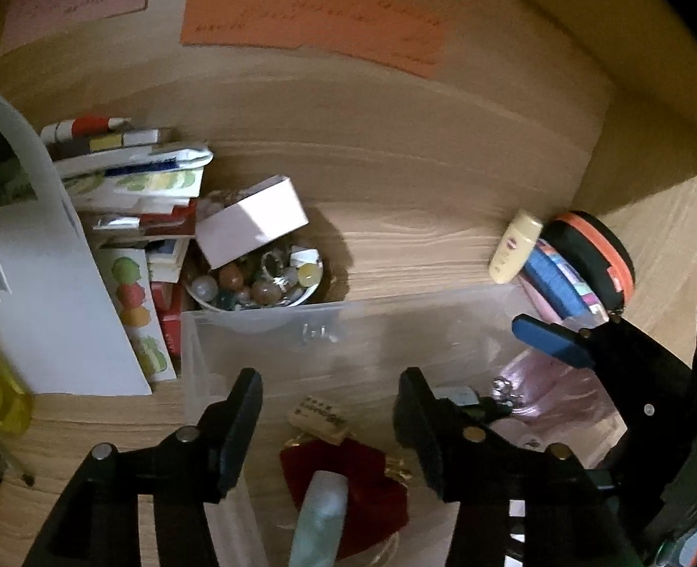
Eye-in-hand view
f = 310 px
larger camera distance the pale green bottle seen at [319, 529] or the wooden worktop seen at [431, 234]: wooden worktop
closer to viewer the cream tube seen at [514, 246] vs the dark red pouch seen at [366, 494]: dark red pouch
point [152, 336] distance to camera (metres): 0.164
